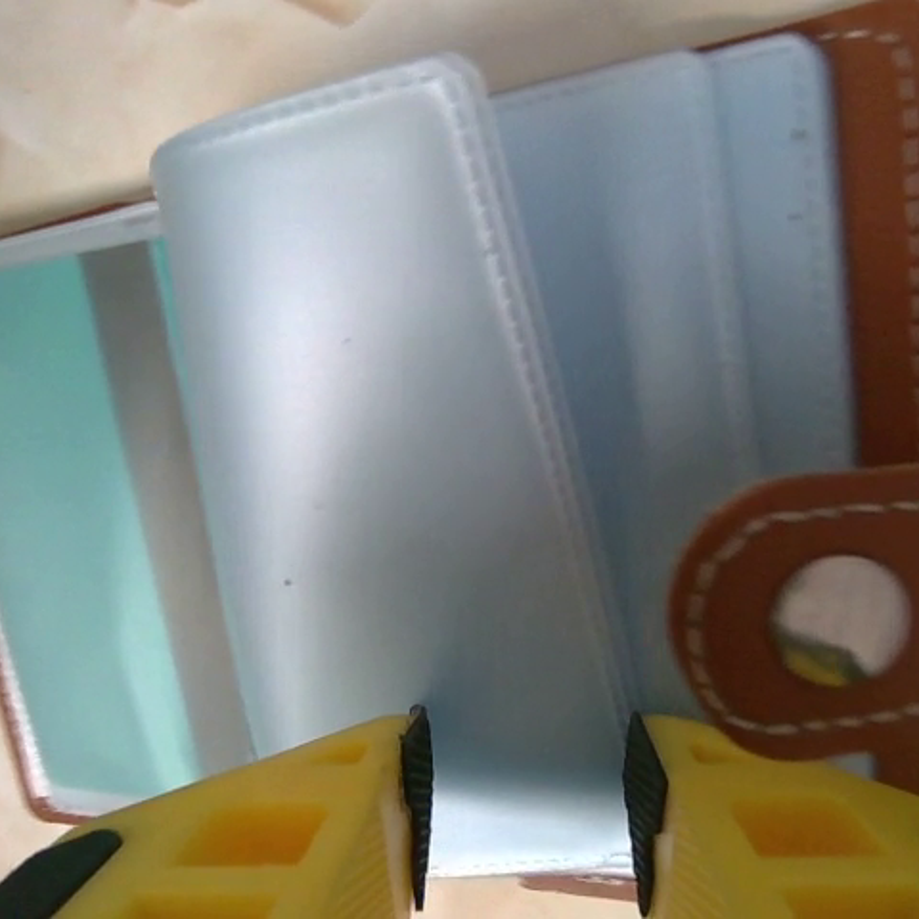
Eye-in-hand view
The lateral correction needed for the card holder at (x=889, y=230) is to the right.
Seen from the wrist camera, the card holder at (x=889, y=230) sits off the gripper axis vertically, at 6.1 centimetres up.
Looking down the gripper's axis, the fingertips are behind the card holder at (x=889, y=230) by 0.9 centimetres.
